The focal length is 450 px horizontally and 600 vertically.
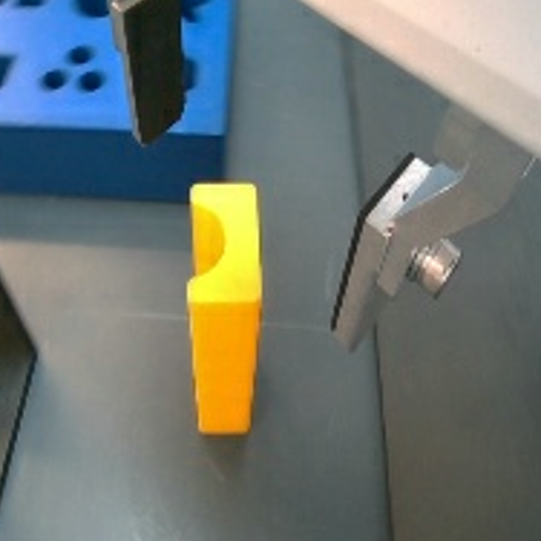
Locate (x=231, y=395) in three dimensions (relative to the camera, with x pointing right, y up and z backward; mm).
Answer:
(-20, -47, -220)

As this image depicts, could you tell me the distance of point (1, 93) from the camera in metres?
0.293

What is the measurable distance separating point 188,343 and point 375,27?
21.8cm

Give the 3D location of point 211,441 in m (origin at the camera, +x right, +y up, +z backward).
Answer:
(-0.033, -0.072, -0.248)

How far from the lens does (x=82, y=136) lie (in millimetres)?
288

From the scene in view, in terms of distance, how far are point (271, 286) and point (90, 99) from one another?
156 mm

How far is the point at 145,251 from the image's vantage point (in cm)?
30.5

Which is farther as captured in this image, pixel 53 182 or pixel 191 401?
pixel 53 182

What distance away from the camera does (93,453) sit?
0.238 m

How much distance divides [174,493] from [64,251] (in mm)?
150

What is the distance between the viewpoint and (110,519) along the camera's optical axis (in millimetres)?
223

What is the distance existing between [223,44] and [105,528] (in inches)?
10.17

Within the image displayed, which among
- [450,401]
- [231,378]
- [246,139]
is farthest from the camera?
[246,139]

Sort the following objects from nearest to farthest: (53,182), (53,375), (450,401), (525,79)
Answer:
(525,79), (450,401), (53,375), (53,182)

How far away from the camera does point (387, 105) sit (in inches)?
13.93

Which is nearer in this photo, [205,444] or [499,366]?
[499,366]

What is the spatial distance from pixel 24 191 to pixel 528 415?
32.9 cm

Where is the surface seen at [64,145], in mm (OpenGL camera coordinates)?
(-139, 64, -292)

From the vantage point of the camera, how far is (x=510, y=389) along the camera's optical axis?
0.214 m

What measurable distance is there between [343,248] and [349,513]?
0.445 feet

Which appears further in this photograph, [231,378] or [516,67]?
[231,378]

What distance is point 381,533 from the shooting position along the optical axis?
0.235 metres

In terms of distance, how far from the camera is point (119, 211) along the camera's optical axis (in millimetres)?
319
